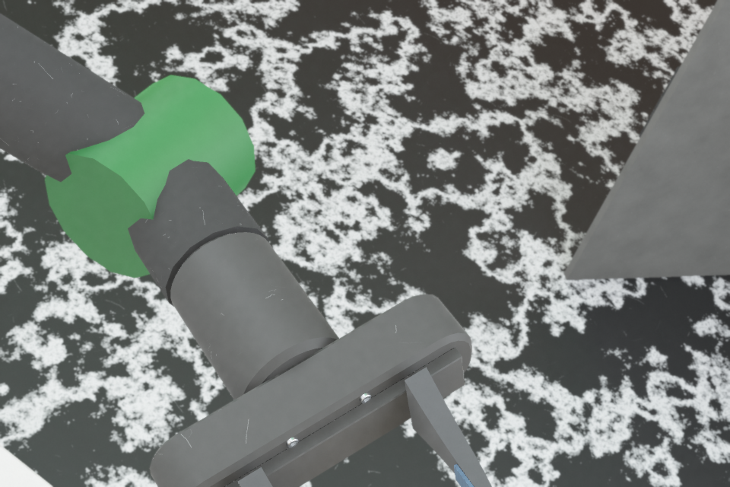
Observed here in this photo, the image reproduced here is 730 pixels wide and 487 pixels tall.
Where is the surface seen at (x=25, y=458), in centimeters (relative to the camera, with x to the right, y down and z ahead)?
(-43.5, 27.5, 155.7)

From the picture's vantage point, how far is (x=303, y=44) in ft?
7.25

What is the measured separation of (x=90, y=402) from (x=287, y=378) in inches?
47.29

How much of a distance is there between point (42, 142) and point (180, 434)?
15.5 centimetres

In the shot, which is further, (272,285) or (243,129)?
(243,129)

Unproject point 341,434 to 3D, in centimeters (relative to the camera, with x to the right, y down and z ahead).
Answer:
(-0.9, 7.6, 48.3)

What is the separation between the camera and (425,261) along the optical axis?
1936 millimetres

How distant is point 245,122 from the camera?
2.04 metres

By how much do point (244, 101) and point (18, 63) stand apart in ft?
5.08

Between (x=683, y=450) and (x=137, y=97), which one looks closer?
(x=137, y=97)

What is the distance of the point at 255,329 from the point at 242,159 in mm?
119

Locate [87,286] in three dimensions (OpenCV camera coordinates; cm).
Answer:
(-40.0, 6.2, 175.3)

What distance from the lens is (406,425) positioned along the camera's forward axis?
1.73m

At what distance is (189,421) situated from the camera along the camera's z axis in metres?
1.65

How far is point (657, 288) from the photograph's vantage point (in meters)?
2.02

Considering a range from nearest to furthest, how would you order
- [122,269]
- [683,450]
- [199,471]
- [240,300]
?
[199,471]
[240,300]
[122,269]
[683,450]

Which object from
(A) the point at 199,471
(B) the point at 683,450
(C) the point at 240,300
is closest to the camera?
(A) the point at 199,471

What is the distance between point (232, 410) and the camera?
48.3cm

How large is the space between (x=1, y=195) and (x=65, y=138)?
134.2 centimetres

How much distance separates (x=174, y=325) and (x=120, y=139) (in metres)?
1.22

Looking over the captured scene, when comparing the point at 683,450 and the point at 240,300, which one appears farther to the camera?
the point at 683,450

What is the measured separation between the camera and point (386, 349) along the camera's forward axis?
49.2cm

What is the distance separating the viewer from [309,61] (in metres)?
2.18
